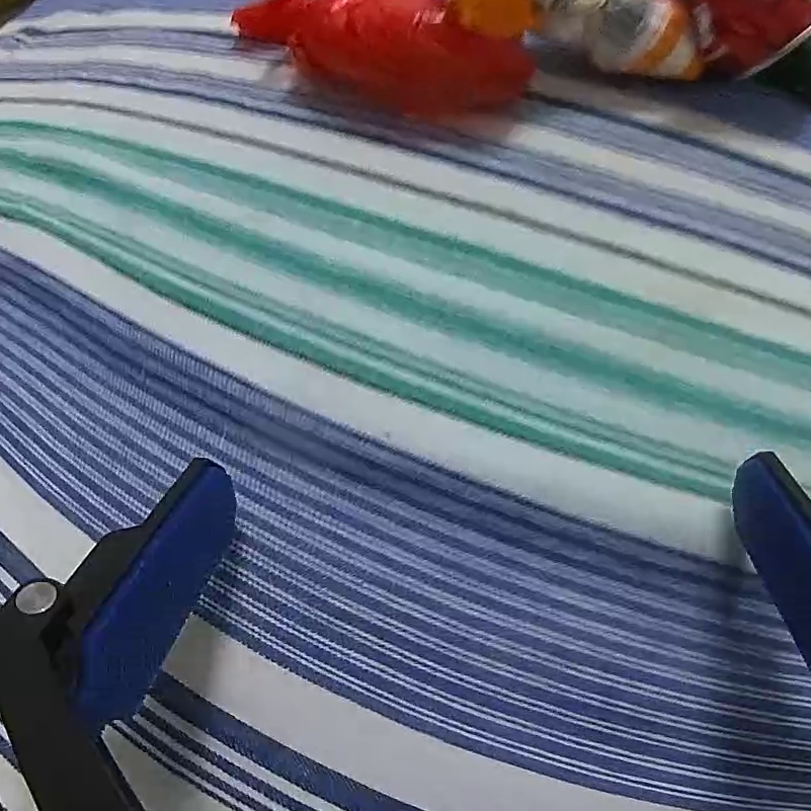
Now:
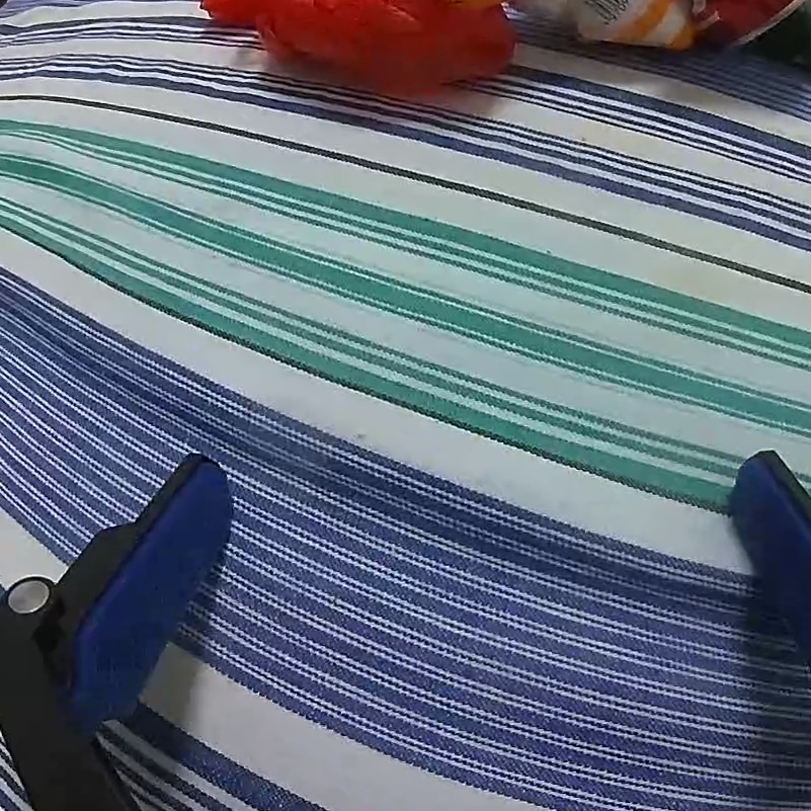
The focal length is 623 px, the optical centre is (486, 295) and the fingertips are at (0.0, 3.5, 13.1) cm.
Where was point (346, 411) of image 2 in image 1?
[373, 410]
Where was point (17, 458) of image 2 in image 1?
[55, 447]
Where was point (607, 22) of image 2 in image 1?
[621, 54]
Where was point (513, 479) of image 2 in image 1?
[527, 474]
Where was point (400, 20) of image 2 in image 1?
[425, 47]
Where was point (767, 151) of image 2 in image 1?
[768, 179]
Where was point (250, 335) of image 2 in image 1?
[282, 338]
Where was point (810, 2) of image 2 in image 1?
out of view
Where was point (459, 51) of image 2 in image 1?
[480, 78]
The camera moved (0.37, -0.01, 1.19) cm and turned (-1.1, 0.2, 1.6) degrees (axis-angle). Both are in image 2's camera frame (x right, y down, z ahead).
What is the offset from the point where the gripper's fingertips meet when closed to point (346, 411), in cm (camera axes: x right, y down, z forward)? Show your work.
Same point in image 1: (373, 410)
Lens distortion: small
Without the rotation = (373, 410) rotated by (1.1, -0.2, -1.6) degrees = (374, 401)
Shift in x = 374 - 346 = 28 px
Pixels from centre = 374 - 486 = -112 px
Depth = (focal length * move right - pixels from centre * move ahead) / shift = (623 * 0.37 - (-112) * 1.19) / 28 = (230.51 - (-133.28)) / 28 = 363.79 / 28 = 13.0 cm
Right of the camera = (x - centre x) * depth / focal length = (346 - 486) * 13.0 / 623 = -2.9 cm
Down from the camera = (y - centre y) * depth / focal length = (411 - 295) * 13.0 / 623 = 2.4 cm
From the fingertips = (right, down, depth) - fingertips = (-2.9, 2.4, 13.0) - (0.0, 3.5, 13.1) = (-2.9, -1.1, -0.1) cm
Would closing now pinch that exact spot? maybe
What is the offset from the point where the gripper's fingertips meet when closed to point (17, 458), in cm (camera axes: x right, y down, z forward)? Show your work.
Same point in image 1: (55, 447)
Lens distortion: too large to triangulate
Depth ~ 11.1 cm
Right of the camera ~ -10.9 cm
Down from the camera ~ 3.8 cm
From the fingertips = (right, down, depth) - fingertips = (-10.9, 3.8, 11.1) - (0.0, 3.5, 13.1) = (-10.9, 0.3, -2.0) cm
Would closing now pinch that exact spot? no
